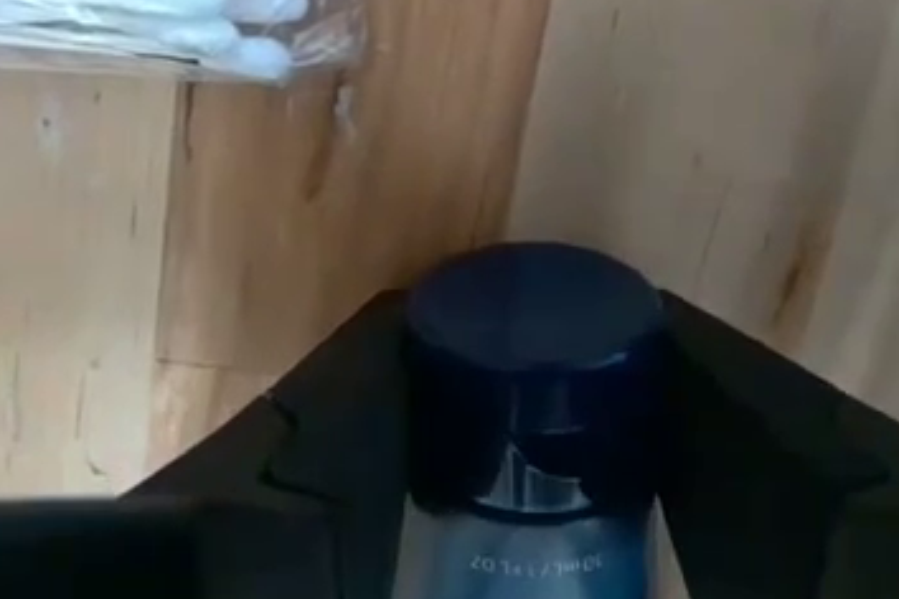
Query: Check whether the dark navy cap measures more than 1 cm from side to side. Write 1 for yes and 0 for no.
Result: 1
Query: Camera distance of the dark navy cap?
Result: About 8.7 cm
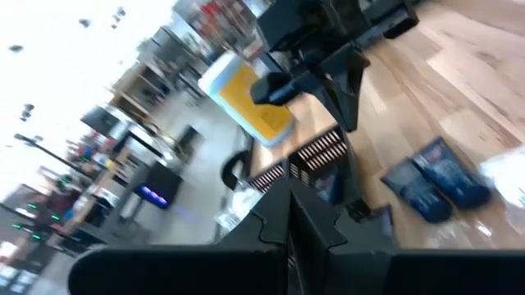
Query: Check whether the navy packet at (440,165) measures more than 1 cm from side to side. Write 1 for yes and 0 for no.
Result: 1
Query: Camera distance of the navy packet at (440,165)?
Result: About 29.1 cm
